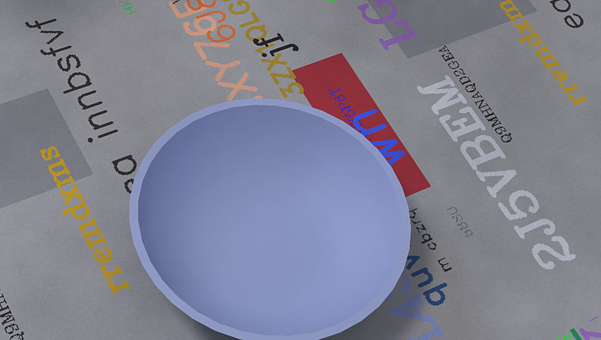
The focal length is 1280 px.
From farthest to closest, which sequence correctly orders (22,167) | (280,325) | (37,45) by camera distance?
(37,45) > (22,167) > (280,325)

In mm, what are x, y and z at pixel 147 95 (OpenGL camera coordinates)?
(-59, 29, -494)

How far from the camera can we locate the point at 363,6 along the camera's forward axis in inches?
21.06

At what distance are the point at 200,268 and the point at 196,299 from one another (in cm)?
1.8

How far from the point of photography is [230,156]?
473 millimetres

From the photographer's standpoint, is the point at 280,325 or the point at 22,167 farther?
the point at 22,167

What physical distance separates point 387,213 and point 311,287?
38 mm

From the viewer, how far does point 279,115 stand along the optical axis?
471 millimetres

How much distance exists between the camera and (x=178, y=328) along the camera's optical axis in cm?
44.4

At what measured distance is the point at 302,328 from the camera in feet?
1.428

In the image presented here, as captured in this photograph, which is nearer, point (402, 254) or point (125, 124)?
point (402, 254)

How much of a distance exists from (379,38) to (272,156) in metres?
0.083

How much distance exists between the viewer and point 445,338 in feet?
1.500

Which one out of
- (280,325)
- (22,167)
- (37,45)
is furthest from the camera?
(37,45)

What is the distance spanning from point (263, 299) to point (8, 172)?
10.5 centimetres

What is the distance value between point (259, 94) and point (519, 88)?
0.108 m

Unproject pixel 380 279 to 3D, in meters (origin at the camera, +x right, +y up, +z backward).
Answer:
(0.028, -0.038, -0.443)

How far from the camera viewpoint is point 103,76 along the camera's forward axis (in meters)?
0.496

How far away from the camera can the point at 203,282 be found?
44.9cm

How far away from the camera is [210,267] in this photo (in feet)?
1.488

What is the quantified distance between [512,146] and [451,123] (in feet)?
0.085

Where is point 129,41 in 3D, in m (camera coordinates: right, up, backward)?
(-0.068, 0.051, -0.507)
